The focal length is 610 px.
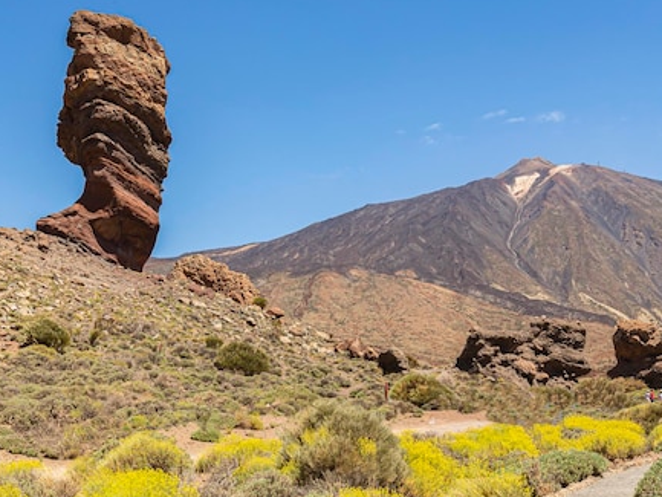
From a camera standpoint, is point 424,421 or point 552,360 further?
point 552,360

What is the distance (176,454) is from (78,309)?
2007cm

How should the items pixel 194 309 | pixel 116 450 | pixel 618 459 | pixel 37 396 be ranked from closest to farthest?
pixel 116 450
pixel 618 459
pixel 37 396
pixel 194 309

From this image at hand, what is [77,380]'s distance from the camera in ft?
68.8

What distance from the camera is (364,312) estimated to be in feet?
244

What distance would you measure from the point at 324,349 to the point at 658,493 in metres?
31.0

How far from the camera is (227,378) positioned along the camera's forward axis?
1023 inches

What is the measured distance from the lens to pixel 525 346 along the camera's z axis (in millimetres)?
37249

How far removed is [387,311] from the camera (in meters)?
74.7

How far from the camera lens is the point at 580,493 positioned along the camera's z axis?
966 cm

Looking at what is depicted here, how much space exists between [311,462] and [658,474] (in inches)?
180

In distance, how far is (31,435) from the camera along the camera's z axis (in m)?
15.5

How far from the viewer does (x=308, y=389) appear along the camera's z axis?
26.8 m

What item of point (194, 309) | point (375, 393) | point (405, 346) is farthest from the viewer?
point (405, 346)

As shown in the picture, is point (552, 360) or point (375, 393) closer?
point (375, 393)

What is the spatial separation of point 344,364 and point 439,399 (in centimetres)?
816

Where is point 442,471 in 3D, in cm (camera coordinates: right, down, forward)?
(176, 353, 958)

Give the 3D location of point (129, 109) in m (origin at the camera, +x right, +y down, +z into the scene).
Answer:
(-10.92, -7.52, 33.73)

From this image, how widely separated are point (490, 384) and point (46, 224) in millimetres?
25774

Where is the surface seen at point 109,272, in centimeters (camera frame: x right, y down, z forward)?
(-1199, 135, 3359)

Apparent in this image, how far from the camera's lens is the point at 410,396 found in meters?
28.0

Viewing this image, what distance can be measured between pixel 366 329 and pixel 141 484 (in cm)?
6395

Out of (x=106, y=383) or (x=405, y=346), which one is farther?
(x=405, y=346)
